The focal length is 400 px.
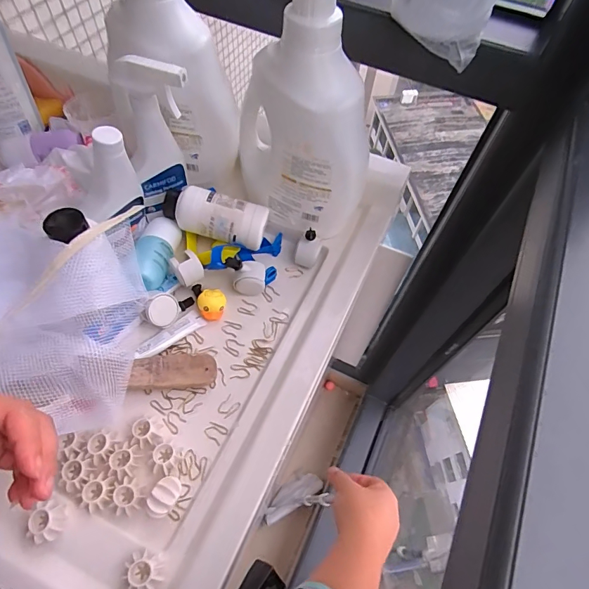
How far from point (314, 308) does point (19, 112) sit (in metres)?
0.527

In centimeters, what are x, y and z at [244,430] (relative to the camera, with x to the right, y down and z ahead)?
(-5.5, 14.8, 43.5)

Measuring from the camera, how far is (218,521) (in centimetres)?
38.7

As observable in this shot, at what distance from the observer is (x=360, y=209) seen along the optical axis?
1.957 feet

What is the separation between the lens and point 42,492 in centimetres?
26.7

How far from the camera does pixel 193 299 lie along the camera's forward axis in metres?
0.515

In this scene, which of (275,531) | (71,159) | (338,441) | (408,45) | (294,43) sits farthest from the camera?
(338,441)

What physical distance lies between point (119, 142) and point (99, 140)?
0.020 metres

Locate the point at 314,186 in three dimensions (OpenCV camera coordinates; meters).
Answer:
(0.024, -0.131, 0.483)

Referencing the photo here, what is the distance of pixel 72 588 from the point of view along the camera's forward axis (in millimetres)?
358

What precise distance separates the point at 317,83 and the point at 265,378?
322 millimetres

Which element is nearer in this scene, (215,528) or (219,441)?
(215,528)

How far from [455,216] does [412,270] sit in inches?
7.92

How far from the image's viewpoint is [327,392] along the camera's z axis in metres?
1.386

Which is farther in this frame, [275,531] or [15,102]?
[275,531]

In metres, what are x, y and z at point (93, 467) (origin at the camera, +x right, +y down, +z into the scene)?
(-0.202, 0.174, 0.401)

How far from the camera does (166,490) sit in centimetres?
38.1

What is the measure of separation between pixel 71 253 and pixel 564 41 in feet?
1.691

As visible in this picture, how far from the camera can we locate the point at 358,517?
1.346 feet

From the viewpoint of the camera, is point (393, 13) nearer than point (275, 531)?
Yes

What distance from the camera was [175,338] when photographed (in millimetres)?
483

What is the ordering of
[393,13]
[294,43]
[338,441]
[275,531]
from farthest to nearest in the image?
1. [338,441]
2. [275,531]
3. [393,13]
4. [294,43]

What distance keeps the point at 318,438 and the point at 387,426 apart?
0.887 ft
